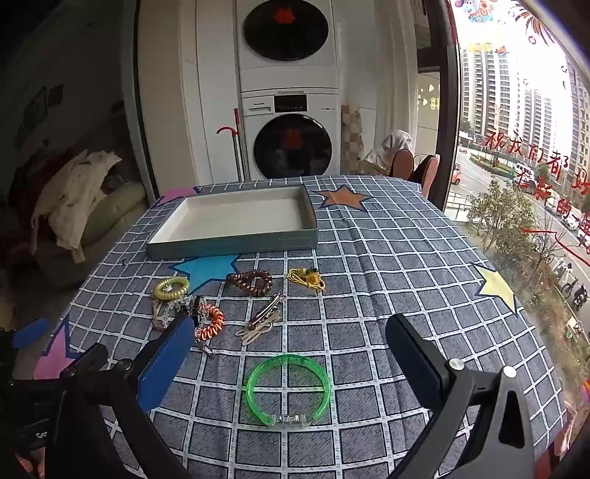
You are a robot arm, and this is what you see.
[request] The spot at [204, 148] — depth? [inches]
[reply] 51.1 inches.
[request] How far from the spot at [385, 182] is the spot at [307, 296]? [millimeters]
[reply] 486 millimeters.
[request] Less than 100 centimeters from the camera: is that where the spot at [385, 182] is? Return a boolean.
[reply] True
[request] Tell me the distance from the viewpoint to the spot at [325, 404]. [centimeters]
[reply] 15.6 centimeters.
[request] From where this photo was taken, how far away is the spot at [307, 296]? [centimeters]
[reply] 28.0 centimeters.
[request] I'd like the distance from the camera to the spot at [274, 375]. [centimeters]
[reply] 19.6 centimeters.
